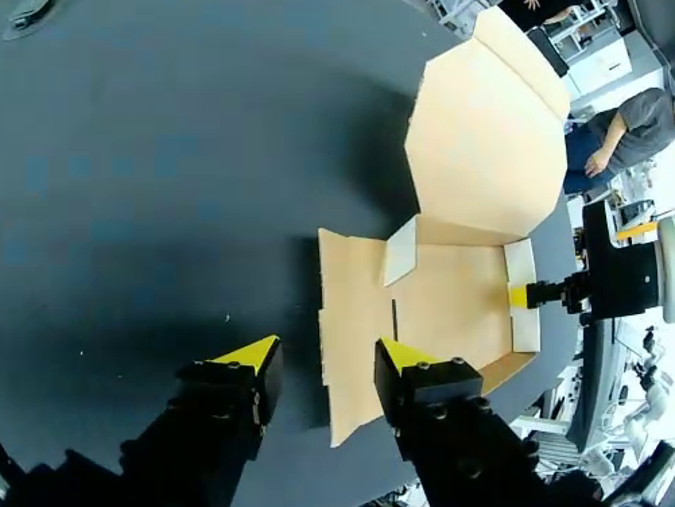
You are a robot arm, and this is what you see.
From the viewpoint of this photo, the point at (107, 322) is 12.0 centimetres away.
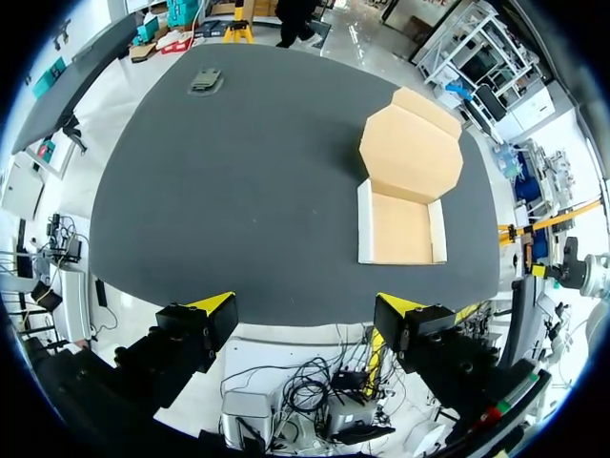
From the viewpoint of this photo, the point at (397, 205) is 38.1 centimetres away.
